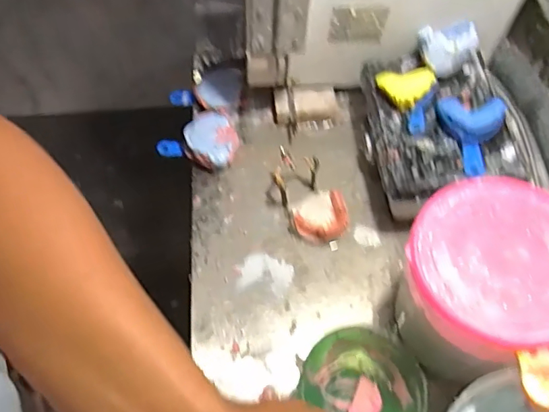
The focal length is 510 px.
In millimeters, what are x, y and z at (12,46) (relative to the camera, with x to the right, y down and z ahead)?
(-1160, -706, 2241)

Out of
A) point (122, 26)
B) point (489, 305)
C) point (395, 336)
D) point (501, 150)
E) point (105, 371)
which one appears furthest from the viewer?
point (122, 26)

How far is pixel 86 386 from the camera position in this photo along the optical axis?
10.37 inches

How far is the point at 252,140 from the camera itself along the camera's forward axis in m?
0.722

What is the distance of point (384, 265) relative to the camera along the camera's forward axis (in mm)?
626

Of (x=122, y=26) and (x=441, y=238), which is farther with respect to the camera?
(x=122, y=26)

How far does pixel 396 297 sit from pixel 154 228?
1.335 metres

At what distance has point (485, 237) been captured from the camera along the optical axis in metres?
0.449

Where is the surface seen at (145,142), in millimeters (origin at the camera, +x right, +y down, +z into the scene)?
(-449, -222, 1760)

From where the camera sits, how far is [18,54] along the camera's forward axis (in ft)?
7.379

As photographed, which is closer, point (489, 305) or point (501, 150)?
point (489, 305)

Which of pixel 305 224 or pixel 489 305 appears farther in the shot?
pixel 305 224

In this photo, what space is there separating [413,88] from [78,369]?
1.605ft

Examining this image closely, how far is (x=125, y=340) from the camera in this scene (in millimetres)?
266

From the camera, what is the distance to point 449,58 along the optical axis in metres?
0.611

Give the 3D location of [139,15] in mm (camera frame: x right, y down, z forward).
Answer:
(-573, -811, 2155)

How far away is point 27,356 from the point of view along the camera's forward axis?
27.7cm

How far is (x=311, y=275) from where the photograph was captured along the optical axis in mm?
620

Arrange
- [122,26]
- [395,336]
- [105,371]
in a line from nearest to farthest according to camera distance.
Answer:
[105,371]
[395,336]
[122,26]

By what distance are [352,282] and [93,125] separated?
1.416 metres

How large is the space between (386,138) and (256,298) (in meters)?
0.247

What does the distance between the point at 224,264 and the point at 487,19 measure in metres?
0.446

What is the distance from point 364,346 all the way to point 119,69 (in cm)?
201.5
